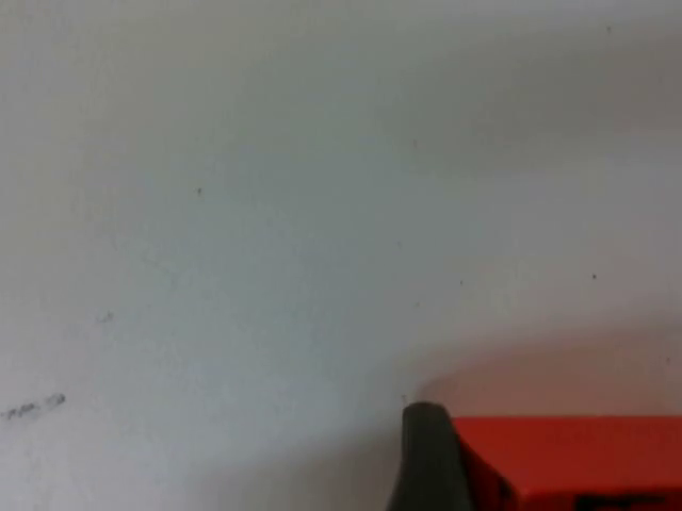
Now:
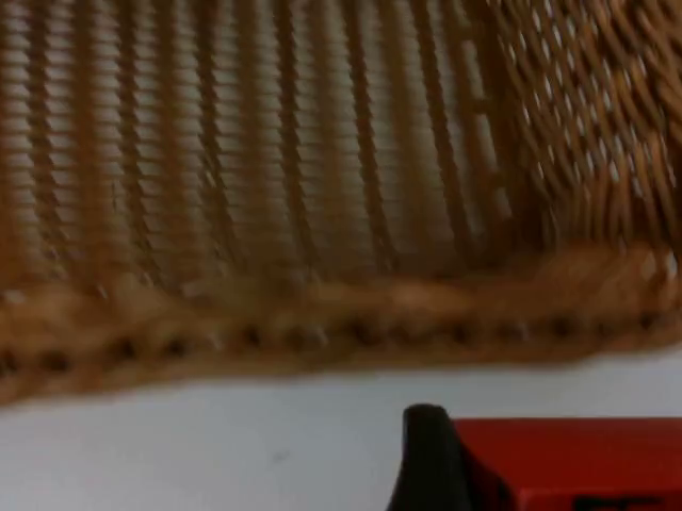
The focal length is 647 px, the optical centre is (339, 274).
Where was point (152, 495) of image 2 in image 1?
out of view
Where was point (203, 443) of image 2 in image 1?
out of view
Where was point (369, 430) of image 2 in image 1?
[349, 321]
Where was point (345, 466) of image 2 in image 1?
[275, 438]
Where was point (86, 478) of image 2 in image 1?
out of view
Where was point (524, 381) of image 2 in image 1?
out of view
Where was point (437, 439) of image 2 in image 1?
on the gripper
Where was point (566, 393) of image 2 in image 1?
out of view
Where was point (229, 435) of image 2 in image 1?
out of view
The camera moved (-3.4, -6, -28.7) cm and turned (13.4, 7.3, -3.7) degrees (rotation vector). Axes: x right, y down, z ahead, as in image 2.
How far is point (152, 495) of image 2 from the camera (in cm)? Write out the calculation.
Same point in image 1: out of view, so can't triangulate
Depth: about 36.8 cm
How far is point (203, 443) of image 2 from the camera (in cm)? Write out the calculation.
Same point in image 1: out of view, so can't triangulate
Depth: about 38.1 cm
